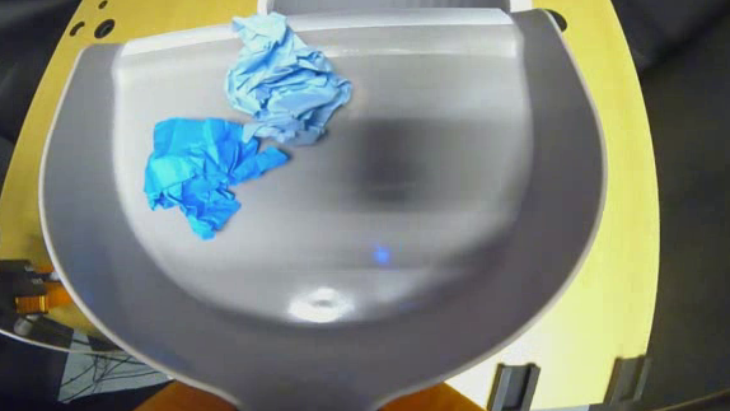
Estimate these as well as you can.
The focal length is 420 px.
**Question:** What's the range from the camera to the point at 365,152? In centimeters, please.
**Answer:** 15.2

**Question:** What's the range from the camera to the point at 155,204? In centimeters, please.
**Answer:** 14.6

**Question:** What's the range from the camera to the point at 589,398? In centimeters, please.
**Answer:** 36.4

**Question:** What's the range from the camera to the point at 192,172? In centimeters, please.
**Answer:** 14.3

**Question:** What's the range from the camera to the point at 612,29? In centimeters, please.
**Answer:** 44.6

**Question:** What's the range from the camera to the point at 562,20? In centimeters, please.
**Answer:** 45.8

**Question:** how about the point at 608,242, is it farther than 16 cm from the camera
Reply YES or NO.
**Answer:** YES

